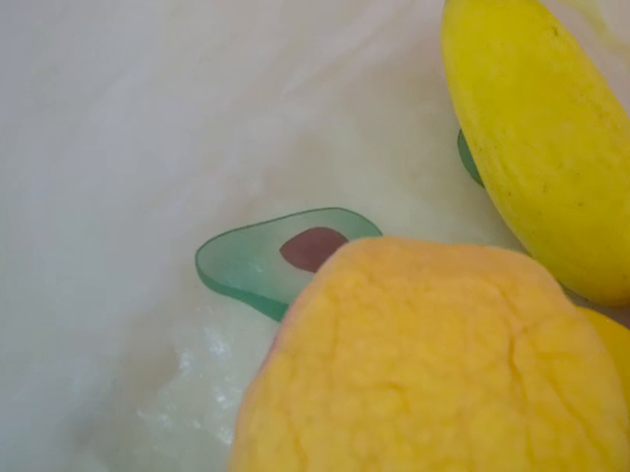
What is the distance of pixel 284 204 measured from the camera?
8.32 inches

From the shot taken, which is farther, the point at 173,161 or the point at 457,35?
the point at 173,161

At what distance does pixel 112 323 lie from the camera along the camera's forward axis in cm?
20.2

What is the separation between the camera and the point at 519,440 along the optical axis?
0.212 ft

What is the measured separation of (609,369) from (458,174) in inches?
5.63

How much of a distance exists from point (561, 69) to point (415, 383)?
0.436ft

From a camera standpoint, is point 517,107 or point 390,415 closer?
point 390,415

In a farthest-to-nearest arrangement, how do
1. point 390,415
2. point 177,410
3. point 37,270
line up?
point 37,270 > point 177,410 > point 390,415

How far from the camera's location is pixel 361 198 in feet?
0.68

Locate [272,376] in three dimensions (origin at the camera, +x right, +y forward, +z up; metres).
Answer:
(-0.005, 0.078, -0.018)

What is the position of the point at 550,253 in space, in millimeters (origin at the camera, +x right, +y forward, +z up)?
(78, 164, -5)

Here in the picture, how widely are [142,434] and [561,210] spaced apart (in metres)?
0.15

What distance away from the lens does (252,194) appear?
21.4cm

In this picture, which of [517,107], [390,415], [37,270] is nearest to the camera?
[390,415]

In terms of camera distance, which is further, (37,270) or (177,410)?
(37,270)

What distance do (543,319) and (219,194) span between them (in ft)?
0.52

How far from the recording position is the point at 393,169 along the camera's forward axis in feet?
0.69

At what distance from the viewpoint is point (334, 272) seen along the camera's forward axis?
84 mm

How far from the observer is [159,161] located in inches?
8.76

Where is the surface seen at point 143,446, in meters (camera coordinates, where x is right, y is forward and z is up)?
(-0.050, 0.187, -0.060)

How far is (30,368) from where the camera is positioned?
19.9 centimetres

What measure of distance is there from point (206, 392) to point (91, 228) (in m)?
0.07

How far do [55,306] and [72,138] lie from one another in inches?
2.50
